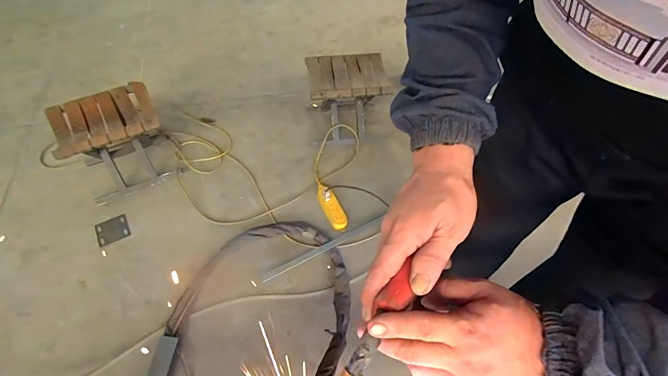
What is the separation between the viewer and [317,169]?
146.7 cm

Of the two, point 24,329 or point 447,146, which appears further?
point 24,329

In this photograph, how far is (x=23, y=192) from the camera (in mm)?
1420

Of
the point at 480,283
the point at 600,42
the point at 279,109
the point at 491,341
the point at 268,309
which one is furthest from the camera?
the point at 279,109

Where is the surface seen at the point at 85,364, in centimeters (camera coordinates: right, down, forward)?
(-71.0, 50.4, 102.3)

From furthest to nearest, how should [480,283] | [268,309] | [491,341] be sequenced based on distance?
[268,309], [480,283], [491,341]

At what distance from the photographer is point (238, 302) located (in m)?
1.137

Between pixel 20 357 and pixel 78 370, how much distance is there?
0.243m

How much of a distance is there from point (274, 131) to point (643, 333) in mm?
1512

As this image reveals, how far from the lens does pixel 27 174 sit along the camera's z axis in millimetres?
1479

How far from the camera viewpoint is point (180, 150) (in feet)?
5.001

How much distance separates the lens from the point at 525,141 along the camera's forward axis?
1.713 feet

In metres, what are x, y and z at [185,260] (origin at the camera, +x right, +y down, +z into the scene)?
(-0.498, 0.243, 1.200)

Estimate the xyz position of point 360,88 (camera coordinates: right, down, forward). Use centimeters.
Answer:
(9.9, -37.8, 135.5)

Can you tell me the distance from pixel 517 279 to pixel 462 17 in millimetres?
738

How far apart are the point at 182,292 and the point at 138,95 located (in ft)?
2.452

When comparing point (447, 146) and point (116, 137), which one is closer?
point (447, 146)

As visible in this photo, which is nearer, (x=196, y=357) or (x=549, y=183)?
(x=549, y=183)

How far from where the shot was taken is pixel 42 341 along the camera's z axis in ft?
3.590

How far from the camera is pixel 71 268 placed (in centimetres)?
118.4

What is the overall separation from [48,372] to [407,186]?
3.990 ft

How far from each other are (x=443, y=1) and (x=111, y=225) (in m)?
1.356

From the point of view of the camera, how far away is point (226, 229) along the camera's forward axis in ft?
4.199
